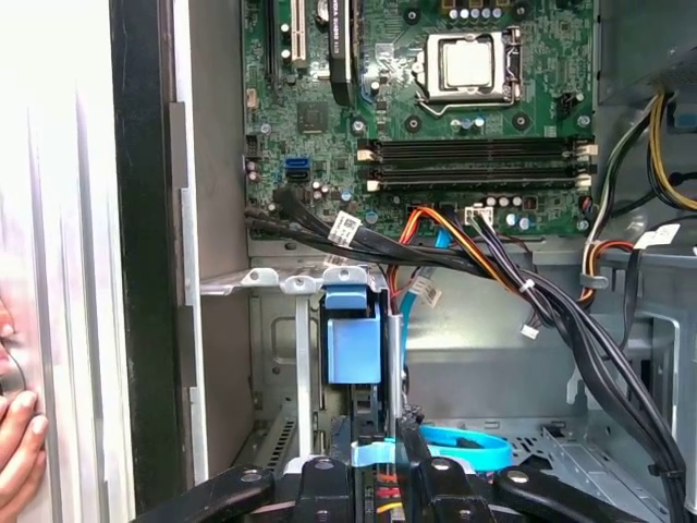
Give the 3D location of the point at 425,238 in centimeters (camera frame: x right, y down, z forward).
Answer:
(5.3, -2.0, 29.5)

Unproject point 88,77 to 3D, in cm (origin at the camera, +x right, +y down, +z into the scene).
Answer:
(-19.9, -14.6, 33.0)

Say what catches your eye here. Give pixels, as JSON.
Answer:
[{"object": "light blue flat cable", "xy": [462, 442]}]

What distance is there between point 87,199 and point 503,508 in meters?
0.354

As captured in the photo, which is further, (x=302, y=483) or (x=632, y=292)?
(x=632, y=292)

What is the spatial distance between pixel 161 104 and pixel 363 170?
16.8 centimetres

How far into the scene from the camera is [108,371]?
34.5 cm

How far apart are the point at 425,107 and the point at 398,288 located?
0.423 ft

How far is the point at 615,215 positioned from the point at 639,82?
0.088 m

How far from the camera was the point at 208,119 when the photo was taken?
247mm

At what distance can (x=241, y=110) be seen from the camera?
12.06 inches

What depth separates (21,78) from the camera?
0.331 metres

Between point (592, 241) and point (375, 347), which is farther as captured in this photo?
point (592, 241)

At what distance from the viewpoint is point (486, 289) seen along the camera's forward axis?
1.071 feet

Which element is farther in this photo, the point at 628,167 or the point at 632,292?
the point at 628,167

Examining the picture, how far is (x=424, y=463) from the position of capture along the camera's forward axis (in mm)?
114

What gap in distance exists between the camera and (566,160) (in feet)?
0.960

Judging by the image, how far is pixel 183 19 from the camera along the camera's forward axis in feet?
0.518
